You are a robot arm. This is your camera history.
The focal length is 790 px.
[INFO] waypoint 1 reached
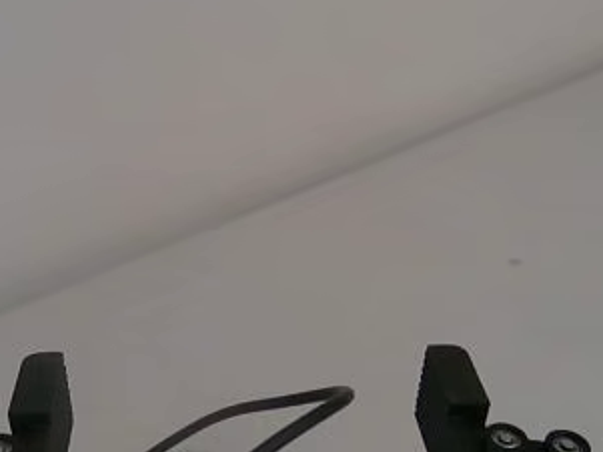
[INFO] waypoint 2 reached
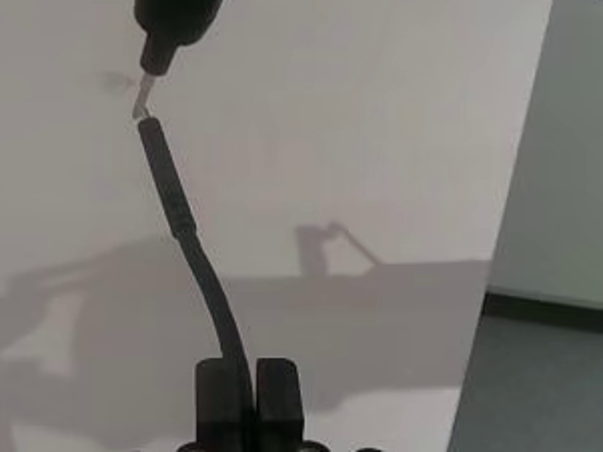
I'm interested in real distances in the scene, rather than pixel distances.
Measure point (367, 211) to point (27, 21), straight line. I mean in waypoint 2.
0.227 m
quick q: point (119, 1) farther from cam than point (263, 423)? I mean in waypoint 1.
yes
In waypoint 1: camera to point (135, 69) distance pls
0.455 m
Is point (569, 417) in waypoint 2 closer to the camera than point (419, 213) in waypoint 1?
no
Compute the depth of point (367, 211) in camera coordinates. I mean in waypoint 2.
0.363 m
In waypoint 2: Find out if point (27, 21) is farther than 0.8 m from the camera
no
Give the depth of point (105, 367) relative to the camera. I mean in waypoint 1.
0.416 m
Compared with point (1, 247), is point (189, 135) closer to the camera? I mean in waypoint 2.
no
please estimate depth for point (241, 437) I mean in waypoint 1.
0.355 m
